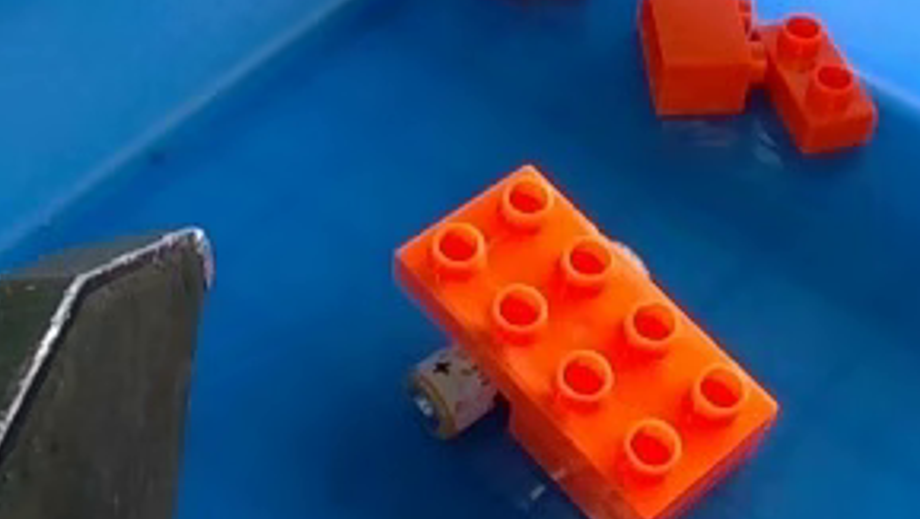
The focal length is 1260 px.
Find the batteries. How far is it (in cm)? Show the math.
Position in the image: (450, 393)
Opposite edges: (427, 361), (473, 422)
Span in pixels = √((473 - 427)² + (422 - 361)²) = 76 px
Physical span ≈ 1.3 cm
Distance = focal length × physical span / span in pixels = 1260 × 1.3 / 76 = 21.6 cm
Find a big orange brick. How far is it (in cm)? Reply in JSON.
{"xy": [584, 355], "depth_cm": 19.4}
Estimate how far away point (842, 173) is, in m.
0.25
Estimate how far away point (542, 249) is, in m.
0.21
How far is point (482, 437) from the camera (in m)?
0.21
